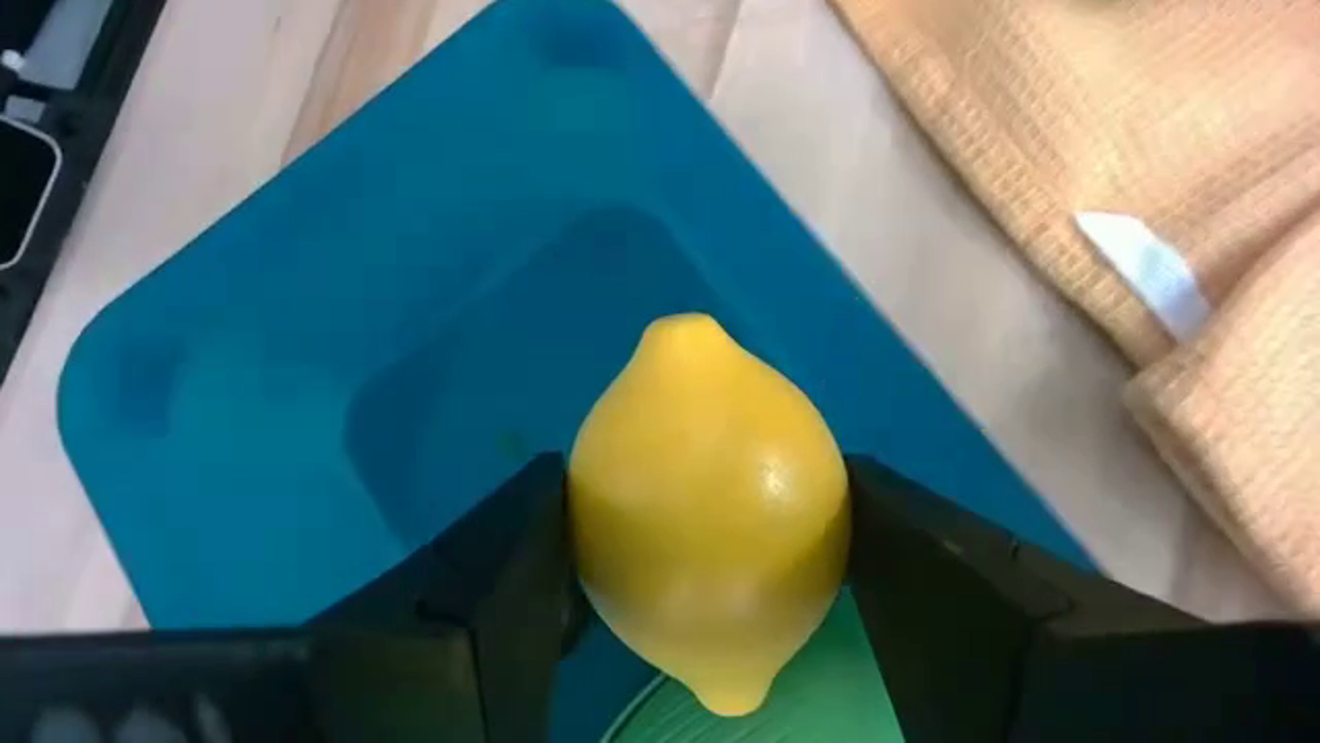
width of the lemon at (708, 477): 4 cm
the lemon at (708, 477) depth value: 9 cm
